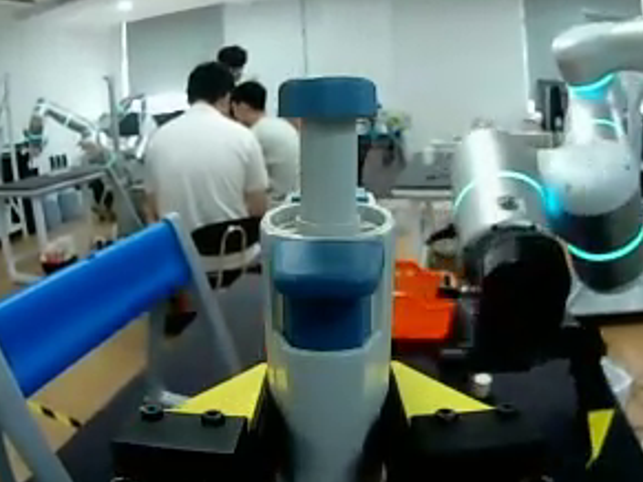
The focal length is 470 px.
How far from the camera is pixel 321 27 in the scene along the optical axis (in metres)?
5.254

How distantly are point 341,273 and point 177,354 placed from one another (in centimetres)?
71.7

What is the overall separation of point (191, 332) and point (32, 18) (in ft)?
17.131

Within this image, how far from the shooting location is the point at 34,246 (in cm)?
390.2

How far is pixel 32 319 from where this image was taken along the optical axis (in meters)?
0.297

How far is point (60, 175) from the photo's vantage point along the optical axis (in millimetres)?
3160

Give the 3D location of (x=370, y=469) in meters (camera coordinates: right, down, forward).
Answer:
(0.011, 0.051, 0.096)

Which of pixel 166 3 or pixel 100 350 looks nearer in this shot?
pixel 100 350

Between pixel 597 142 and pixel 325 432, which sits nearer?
pixel 325 432

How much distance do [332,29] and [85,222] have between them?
3.632 m

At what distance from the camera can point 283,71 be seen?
5.480m

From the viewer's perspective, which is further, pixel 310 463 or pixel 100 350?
pixel 100 350

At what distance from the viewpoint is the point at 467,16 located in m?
4.815

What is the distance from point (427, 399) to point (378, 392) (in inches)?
0.40

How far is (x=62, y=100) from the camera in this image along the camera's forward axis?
4.995 metres

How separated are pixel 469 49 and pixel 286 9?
7.474 ft

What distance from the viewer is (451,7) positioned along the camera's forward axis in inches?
189.41

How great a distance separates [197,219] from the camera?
1.765m

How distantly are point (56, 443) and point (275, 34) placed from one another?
514.2cm

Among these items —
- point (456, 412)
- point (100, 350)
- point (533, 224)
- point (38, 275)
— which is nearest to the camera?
point (456, 412)

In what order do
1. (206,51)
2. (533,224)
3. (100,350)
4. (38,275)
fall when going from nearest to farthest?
(533,224)
(100,350)
(38,275)
(206,51)

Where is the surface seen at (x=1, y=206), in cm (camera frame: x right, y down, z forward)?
(-247.1, -20.1, 301.1)

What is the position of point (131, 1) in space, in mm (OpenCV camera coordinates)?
(-2179, -2666, 4502)
